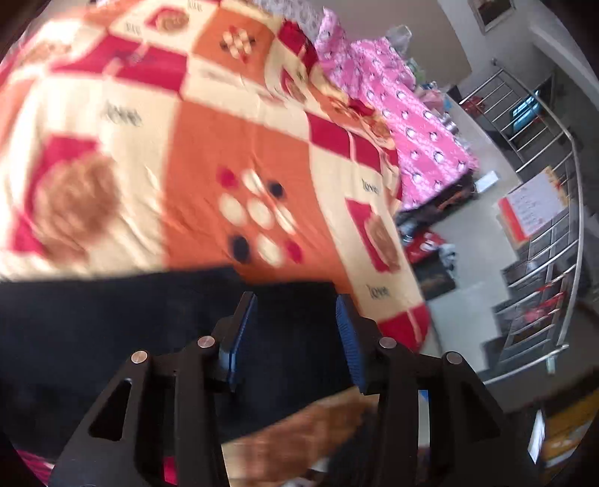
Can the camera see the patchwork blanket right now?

yes

